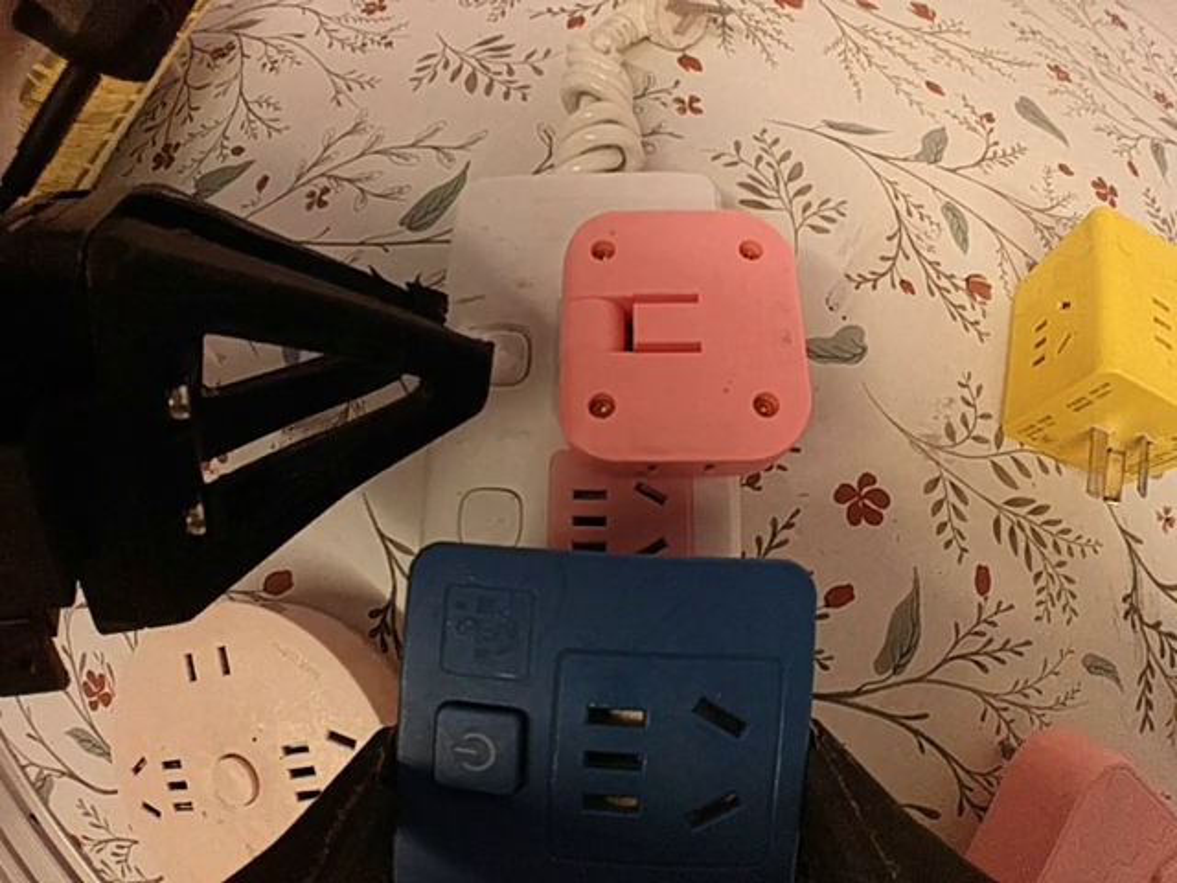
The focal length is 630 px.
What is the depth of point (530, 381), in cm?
15.7
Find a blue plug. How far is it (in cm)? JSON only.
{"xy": [607, 720], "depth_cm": 7.9}
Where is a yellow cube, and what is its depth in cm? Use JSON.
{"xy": [1085, 352], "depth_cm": 13.1}
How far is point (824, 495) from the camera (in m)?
0.174
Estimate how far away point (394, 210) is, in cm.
21.1
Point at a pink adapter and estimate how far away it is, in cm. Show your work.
Position in the image: (681, 339)
Opposite edges: (561, 342), (804, 342)
Size in pixels = 804 - 561 = 243 px
Physical size ≈ 5.5 cm
Depth = focal length × physical size / size in pixels = 630 × 5.5 / 243 = 14.3 cm
